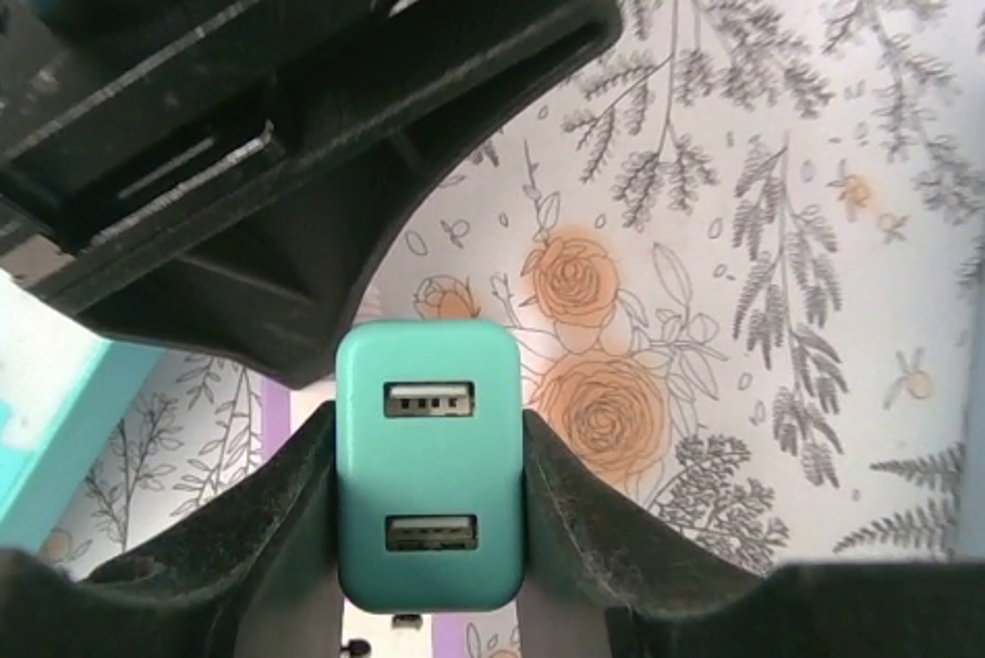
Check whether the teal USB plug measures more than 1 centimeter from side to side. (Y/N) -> Y
